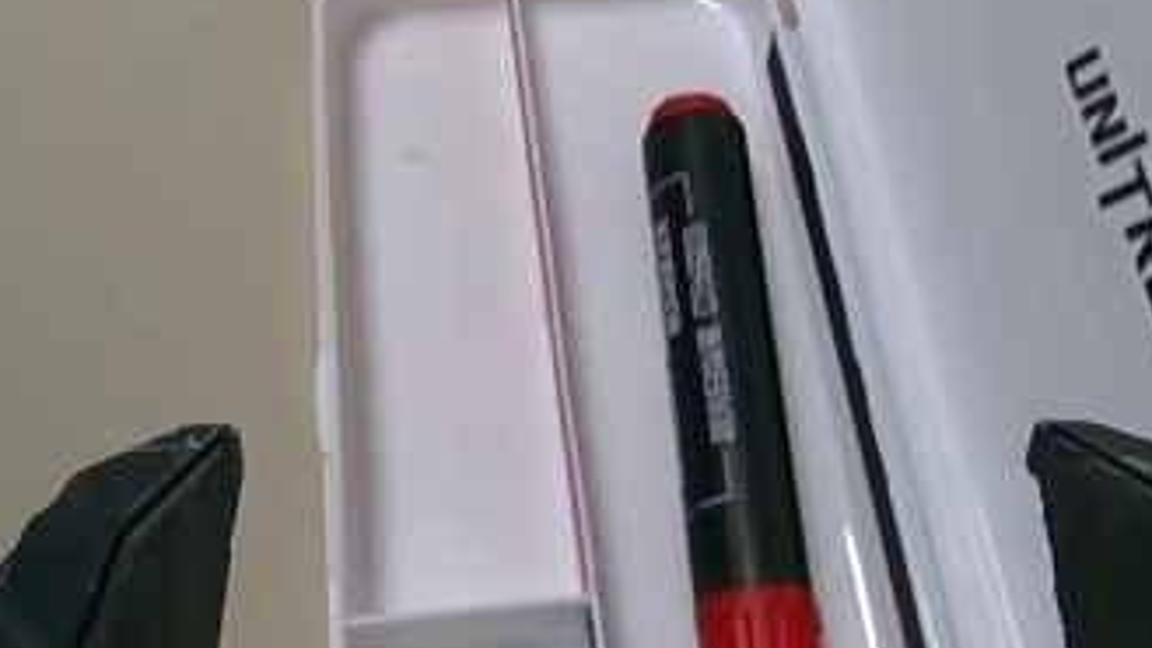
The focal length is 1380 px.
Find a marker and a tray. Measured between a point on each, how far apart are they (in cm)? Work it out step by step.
Marker: pixel (730, 471), depth ≈ 20.9 cm
Tray: pixel (428, 260), depth ≈ 24.2 cm
Offset across the image ≈ 5.9 cm
Depth offset = 24.2 - 20.9 = 3.3 cm
Straight-line distance = sqrt(offset across the image^2 + depth offset^2) = sqrt(5.9^2 + 3.3^2) = 6.8 cm
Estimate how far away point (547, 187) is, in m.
0.249
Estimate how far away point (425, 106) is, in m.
0.259
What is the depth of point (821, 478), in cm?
21.8
